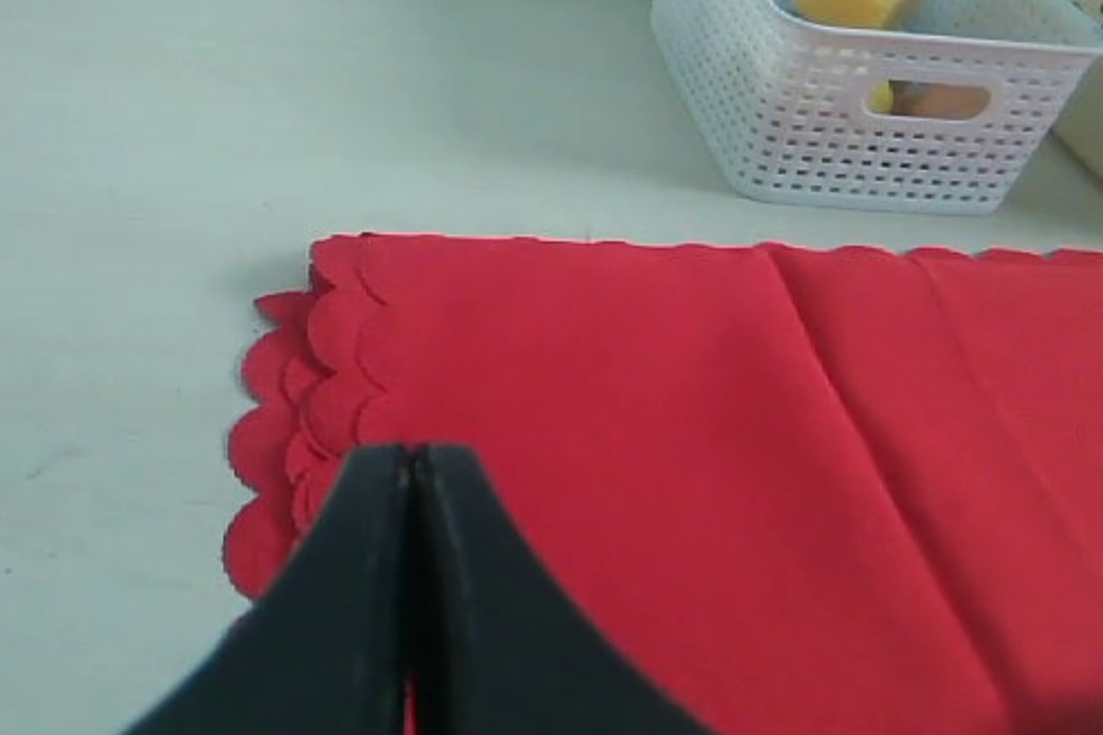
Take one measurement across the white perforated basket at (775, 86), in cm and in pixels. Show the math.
True size ≈ 22.1 cm
Edges: (652, 23), (1092, 60)
Size in pixels = √((1092 - 652)² + (60 - 23)²) = 442 px
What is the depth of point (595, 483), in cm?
34.3
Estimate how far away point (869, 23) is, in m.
0.508
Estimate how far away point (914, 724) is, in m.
0.287
